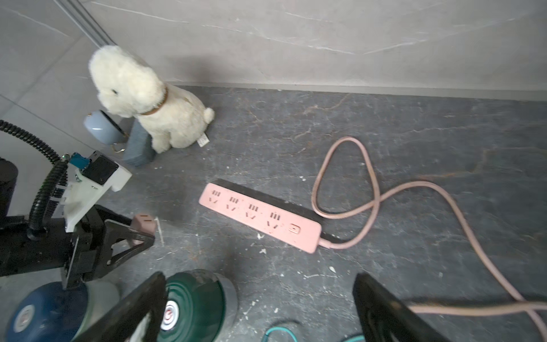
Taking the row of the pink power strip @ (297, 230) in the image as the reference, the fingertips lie below it.
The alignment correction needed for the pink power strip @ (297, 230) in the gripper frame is 5.0 centimeters to the right and 12.1 centimeters down.
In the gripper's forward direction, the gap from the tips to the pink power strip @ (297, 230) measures 16.4 centimeters.
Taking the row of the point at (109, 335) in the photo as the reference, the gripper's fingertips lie above it.
